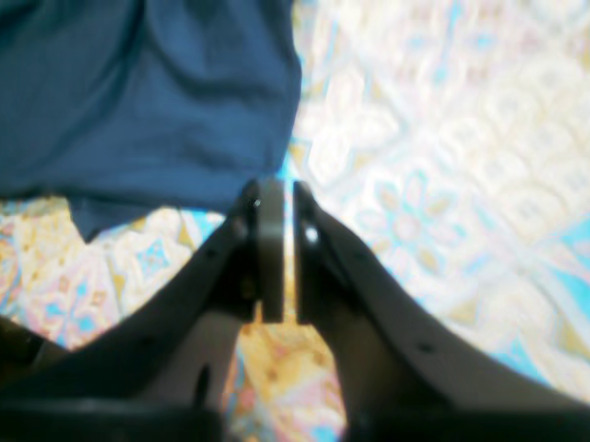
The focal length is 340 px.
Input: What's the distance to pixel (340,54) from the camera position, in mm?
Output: approx. 254 millimeters
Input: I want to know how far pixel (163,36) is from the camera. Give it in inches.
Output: approx. 12.1 inches
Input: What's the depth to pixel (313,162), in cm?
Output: approx. 24.0 centimeters
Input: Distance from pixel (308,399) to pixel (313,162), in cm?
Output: approx. 15.5 centimeters
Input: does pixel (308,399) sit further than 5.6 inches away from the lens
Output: yes
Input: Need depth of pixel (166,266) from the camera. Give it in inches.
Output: approx. 10.2 inches
